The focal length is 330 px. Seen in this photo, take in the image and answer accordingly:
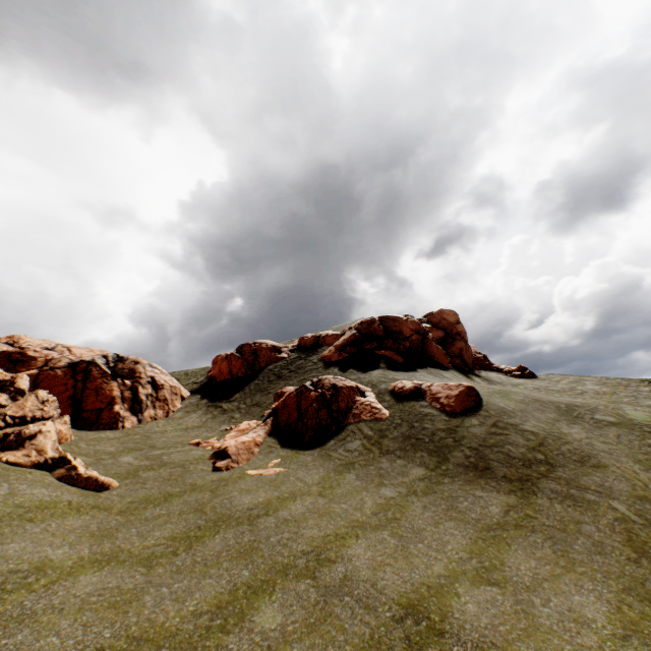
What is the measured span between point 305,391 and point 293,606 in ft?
43.5

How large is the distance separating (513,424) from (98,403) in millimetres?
24726

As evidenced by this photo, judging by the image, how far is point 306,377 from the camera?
1009 inches

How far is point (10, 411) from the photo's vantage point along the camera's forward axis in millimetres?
15055

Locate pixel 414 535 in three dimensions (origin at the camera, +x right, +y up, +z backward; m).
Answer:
(2.71, -6.39, -9.90)

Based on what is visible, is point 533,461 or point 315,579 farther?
point 533,461

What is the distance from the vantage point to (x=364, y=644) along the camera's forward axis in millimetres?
6355

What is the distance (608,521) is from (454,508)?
4.41 meters

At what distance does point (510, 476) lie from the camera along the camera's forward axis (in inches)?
491

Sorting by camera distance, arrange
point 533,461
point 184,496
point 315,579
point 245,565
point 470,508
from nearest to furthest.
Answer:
point 315,579
point 245,565
point 470,508
point 184,496
point 533,461

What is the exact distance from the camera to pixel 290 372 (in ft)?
90.7

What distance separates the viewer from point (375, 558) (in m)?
8.80

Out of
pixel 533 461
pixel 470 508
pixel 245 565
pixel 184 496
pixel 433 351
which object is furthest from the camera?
pixel 433 351

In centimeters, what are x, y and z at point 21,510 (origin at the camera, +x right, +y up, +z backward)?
(-920, -560, -987)

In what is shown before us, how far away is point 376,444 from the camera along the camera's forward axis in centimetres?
1608

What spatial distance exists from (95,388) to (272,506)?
683 inches

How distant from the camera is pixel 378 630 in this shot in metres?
6.61

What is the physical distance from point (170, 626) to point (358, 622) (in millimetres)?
3925

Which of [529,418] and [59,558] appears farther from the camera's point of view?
[529,418]

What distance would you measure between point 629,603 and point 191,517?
12.0 meters

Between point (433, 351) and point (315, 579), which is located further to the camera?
point (433, 351)

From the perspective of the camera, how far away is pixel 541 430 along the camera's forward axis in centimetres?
1520

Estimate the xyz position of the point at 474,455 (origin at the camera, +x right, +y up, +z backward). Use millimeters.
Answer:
(6363, -5538, -13898)
